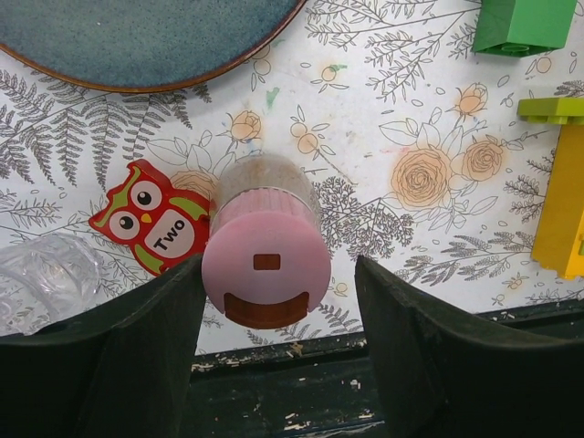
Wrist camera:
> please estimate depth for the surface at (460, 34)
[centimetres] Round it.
Approximately 21 cm.
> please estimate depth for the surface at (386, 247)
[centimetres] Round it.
Approximately 24 cm.
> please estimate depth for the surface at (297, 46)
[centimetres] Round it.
Approximately 20 cm.
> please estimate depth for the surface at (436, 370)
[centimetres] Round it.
Approximately 7 cm.
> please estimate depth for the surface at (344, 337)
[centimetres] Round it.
Approximately 27 cm.
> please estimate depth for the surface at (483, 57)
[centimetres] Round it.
Approximately 21 cm.
